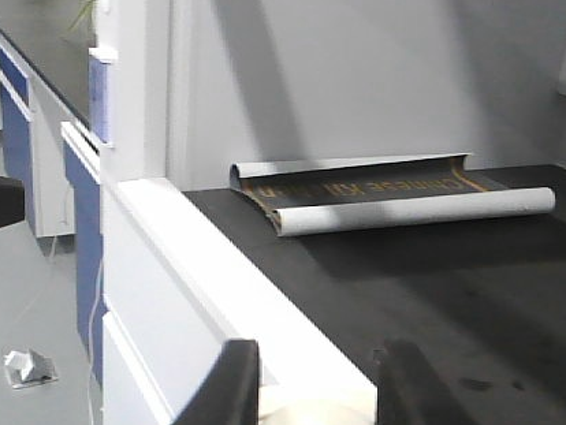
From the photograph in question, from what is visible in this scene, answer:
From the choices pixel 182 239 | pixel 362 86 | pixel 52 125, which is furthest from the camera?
pixel 52 125

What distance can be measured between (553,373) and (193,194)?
0.50 m

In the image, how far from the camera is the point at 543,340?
2.038ft

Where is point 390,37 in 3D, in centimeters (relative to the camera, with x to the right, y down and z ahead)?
(15.4, -25.0, 96.5)

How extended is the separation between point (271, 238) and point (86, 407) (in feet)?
3.99

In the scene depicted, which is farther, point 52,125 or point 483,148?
point 52,125

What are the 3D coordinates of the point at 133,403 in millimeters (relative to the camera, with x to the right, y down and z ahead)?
(-201, 260, 922)

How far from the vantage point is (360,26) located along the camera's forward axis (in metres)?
0.94

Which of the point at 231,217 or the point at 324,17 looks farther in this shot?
the point at 324,17

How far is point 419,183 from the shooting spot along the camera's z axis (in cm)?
102.0

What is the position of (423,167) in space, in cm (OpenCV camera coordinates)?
(22.2, -7.1, 105.6)

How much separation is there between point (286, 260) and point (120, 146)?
0.28 metres

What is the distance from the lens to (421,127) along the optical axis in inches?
41.47

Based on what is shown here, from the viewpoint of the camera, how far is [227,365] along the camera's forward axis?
106mm

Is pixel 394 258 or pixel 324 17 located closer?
pixel 394 258

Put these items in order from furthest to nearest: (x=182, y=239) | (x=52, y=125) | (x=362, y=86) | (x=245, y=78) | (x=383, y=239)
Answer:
(x=52, y=125)
(x=362, y=86)
(x=245, y=78)
(x=383, y=239)
(x=182, y=239)

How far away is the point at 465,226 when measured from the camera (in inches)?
34.66

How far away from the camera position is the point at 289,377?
506 mm

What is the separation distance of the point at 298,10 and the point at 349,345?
19.15 inches

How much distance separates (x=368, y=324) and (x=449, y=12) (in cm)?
57.6

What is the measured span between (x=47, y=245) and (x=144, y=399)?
192.7 centimetres

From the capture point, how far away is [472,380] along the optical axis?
550mm

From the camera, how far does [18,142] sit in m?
2.61
